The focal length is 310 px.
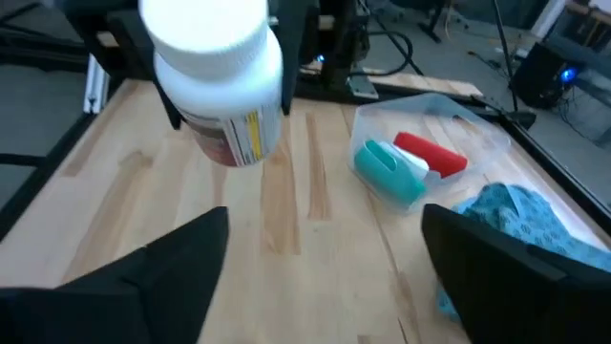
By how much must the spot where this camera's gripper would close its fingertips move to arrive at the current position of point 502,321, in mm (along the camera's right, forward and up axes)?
(36, -37, -17)

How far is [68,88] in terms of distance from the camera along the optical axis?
0.480 meters

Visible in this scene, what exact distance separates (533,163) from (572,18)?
392.3cm

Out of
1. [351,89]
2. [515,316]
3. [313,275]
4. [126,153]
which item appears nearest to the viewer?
[515,316]

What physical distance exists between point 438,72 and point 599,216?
3217 millimetres

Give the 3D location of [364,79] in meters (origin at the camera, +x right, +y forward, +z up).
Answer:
(0.120, 0.617, 0.179)

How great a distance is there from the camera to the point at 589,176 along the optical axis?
228.9 cm

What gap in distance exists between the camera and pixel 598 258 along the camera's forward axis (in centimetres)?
28.1

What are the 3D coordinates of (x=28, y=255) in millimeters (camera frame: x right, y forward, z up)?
(-244, 271, -76)

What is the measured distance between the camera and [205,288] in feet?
0.280

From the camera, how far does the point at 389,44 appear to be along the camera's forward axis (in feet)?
12.042

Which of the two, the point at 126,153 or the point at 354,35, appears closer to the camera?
the point at 126,153

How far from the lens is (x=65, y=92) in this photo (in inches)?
18.59

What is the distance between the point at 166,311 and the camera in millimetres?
65

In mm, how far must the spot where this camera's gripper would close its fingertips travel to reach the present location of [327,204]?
278

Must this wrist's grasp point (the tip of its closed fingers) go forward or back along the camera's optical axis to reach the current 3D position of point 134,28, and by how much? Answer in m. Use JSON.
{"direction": "forward", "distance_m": 0.089}

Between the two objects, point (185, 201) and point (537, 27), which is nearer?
point (185, 201)

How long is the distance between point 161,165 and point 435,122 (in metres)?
0.485

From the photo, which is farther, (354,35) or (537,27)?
(537,27)

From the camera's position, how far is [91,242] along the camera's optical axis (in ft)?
0.953

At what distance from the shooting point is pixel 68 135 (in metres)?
0.390

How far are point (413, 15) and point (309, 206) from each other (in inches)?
211.78

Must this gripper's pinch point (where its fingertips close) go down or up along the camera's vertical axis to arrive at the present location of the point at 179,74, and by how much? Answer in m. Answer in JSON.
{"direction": "up", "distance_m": 0.060}

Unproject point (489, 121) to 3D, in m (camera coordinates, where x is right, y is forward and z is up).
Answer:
(0.380, 0.630, 0.098)

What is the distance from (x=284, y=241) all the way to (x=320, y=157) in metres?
0.159

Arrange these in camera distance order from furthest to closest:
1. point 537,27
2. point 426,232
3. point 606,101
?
point 537,27, point 606,101, point 426,232

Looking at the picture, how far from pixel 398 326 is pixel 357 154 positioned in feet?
0.704
